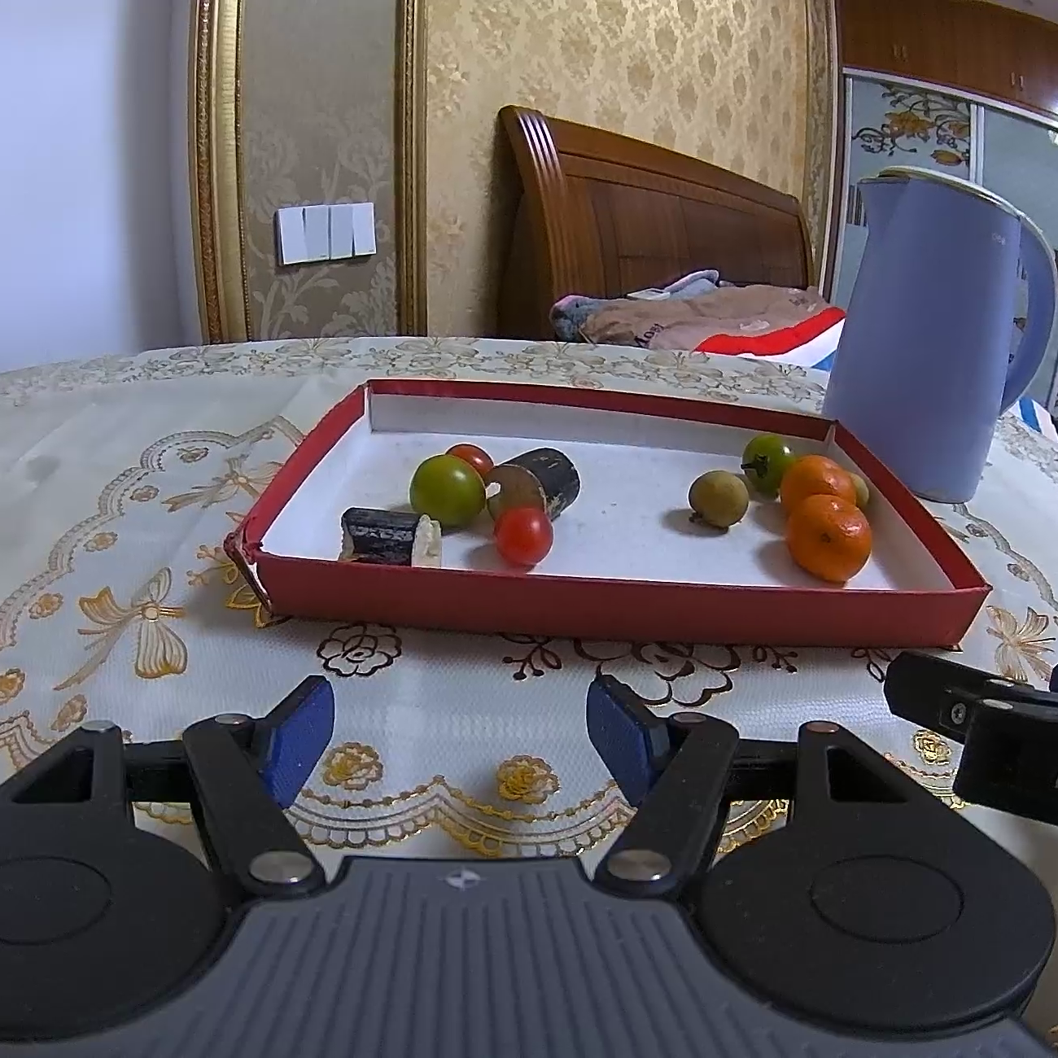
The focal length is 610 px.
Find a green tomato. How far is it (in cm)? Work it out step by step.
Location: (447, 490)
Opposite edges: (416, 470), (480, 510)
Size in pixels = sqrt((480 - 416)^2 + (510 - 470)^2) = 75 px
Actual size ≈ 3.5 cm
Distance = focal length * actual size / size in pixels = 610 * 3.5 / 75 = 28.5 cm
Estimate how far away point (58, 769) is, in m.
0.070
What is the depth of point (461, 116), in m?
0.976
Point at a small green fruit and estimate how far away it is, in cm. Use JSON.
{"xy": [718, 497], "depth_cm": 28.5}
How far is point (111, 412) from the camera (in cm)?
44.0
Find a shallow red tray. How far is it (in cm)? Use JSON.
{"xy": [627, 526], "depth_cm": 29.8}
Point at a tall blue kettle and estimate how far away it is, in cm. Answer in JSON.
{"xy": [925, 376], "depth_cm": 32.4}
